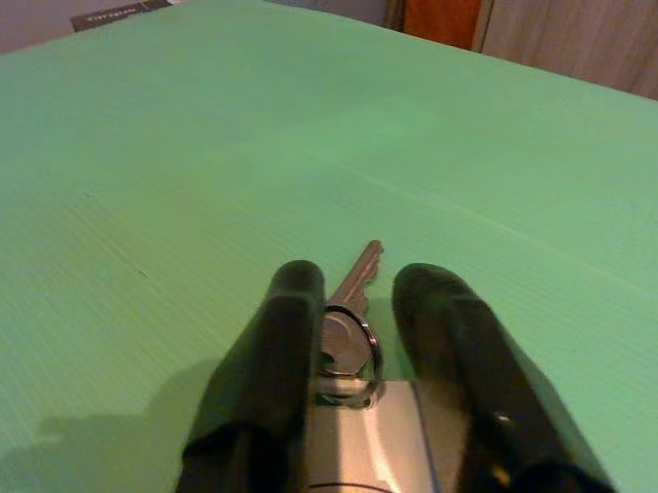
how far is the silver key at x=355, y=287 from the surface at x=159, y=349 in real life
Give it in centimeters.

Around 6.5 centimeters.

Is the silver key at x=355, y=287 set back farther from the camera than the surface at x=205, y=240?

No.

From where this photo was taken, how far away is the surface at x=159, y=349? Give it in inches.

Around 5.1 inches.

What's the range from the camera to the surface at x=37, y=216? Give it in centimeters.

Around 18.0 centimeters.

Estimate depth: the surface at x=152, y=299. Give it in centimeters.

Around 14.5 centimeters.

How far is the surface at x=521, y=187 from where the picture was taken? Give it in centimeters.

Around 18.8 centimeters.

